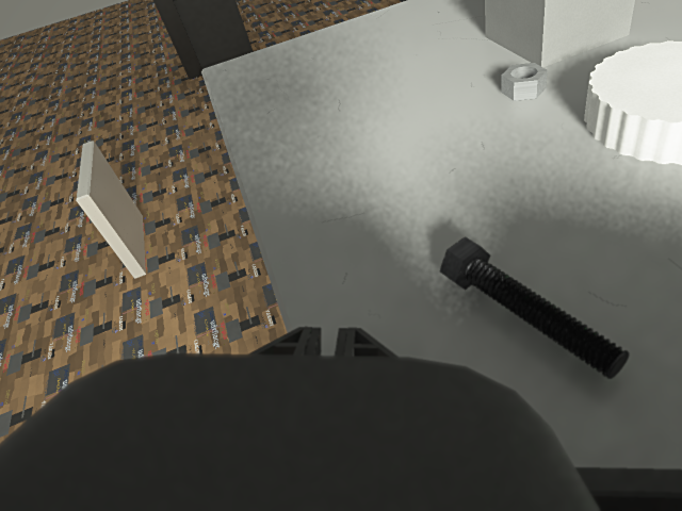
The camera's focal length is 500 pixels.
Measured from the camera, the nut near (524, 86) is 20.5 cm away.
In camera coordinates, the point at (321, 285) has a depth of 15.8 cm.
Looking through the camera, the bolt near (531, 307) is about 12.5 cm away.
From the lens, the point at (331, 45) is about 29.4 cm away.
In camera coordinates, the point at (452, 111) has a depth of 21.5 cm.
